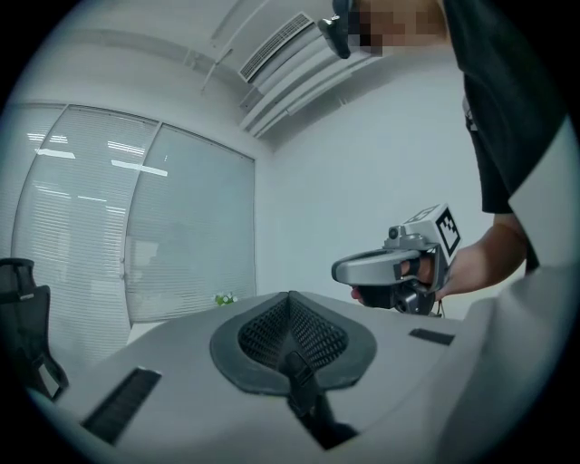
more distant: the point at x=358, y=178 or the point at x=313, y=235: the point at x=313, y=235
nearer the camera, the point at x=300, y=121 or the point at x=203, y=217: the point at x=203, y=217
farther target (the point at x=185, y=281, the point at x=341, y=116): the point at x=341, y=116
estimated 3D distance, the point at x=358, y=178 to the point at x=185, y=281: 150.3 cm
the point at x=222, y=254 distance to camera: 111.8 cm
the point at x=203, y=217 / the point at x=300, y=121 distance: 150.2 cm
